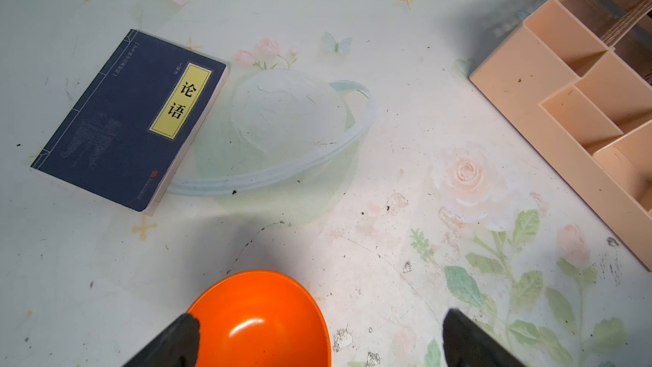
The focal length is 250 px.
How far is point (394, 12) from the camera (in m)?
0.384
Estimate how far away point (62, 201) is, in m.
0.255
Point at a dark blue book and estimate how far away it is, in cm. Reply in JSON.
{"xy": [115, 150], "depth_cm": 26.7}
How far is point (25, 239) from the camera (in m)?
0.242
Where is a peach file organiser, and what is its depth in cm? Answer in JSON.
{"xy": [584, 78], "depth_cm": 26.4}
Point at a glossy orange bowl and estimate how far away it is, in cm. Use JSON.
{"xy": [263, 328], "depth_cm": 23.1}
